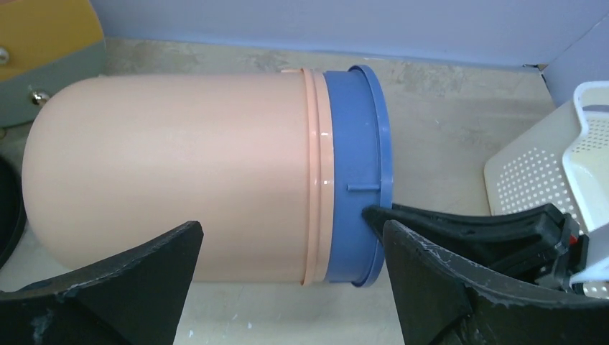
farther from lens, pixel (x=424, y=152) or pixel (x=132, y=133)	pixel (x=424, y=152)
distance the tub at (x=179, y=173) to pixel (x=132, y=133)	4.9 cm
pixel (x=521, y=296) camera depth	6.2 cm
range to the tub at (x=179, y=173)	22.8 cm
range pixel (x=492, y=125) to pixel (x=521, y=296)	63.1 cm
